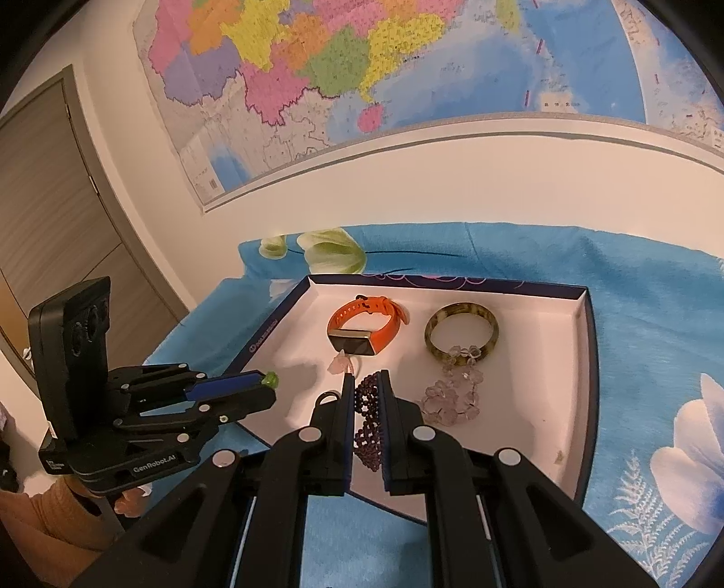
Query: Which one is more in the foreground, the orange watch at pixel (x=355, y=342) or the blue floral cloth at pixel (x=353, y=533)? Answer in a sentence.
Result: Looking at the orange watch at pixel (x=355, y=342) and the blue floral cloth at pixel (x=353, y=533), the camera sits closer to the blue floral cloth.
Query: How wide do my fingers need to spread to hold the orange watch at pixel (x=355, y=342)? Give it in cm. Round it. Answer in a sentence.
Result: The orange watch at pixel (x=355, y=342) is roughly 7 cm across.
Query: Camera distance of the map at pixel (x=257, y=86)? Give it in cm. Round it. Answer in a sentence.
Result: The map at pixel (x=257, y=86) lies at roughly 26 cm from the camera.
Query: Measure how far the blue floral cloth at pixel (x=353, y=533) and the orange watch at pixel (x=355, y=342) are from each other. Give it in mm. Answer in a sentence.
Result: The blue floral cloth at pixel (x=353, y=533) and the orange watch at pixel (x=355, y=342) sit about 149 mm from each other.
